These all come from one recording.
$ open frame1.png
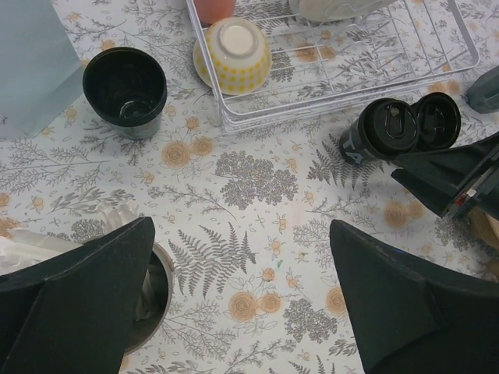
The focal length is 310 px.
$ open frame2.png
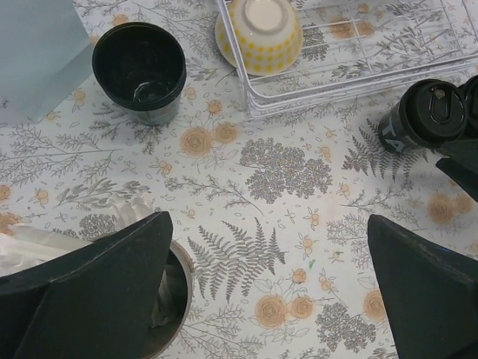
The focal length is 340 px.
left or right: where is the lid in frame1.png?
Right.
